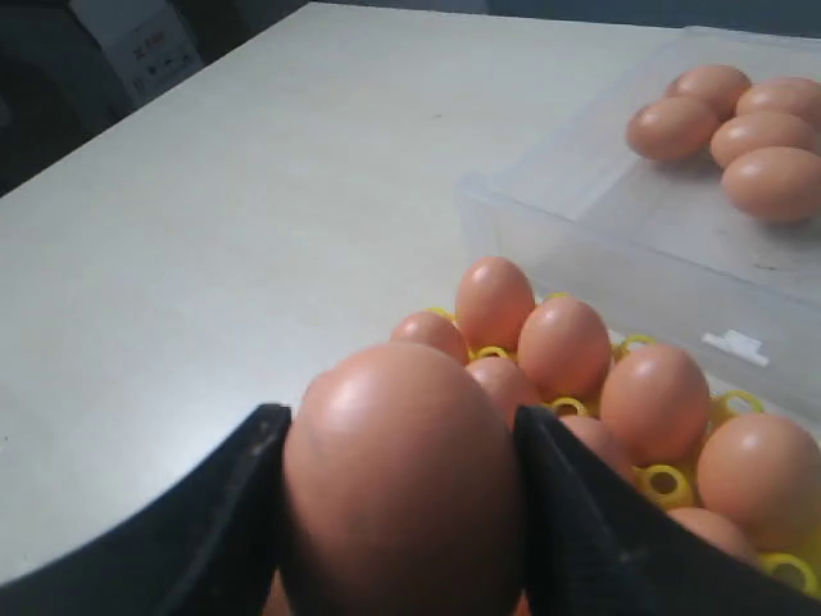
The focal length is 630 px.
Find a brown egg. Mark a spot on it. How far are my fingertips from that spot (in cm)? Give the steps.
Where the fingertips would meet: at (405, 449), depth ≈ 12.0 cm
Brown egg: at (406, 520), depth ≈ 8.8 cm
Forward = object depth - fingertip depth = 8.8 - 12.0 = -3.2 cm
Right of the fingertips ≈ 0.0 cm
Down from the fingertips ≈ 0.1 cm
Straight-line distance = √(forward² + right² + down²) = √((-3.2)² + 0.0² + 0.1²) = 3.2 cm
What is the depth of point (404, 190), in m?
0.52
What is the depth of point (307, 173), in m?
0.59
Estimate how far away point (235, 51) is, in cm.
87.6
